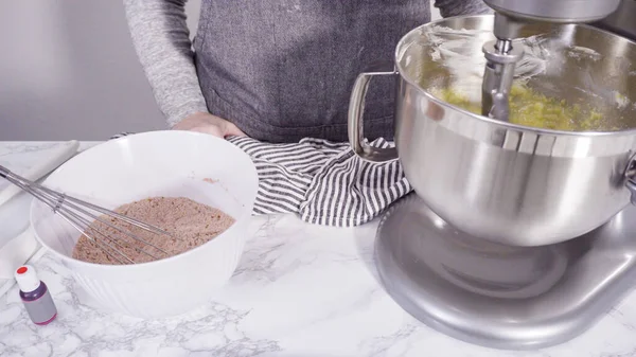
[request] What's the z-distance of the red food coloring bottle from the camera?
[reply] Maybe 0.833 m.
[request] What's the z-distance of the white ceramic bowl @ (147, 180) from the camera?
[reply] Maybe 0.966 m.
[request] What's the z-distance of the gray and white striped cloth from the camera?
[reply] Maybe 1.002 m.
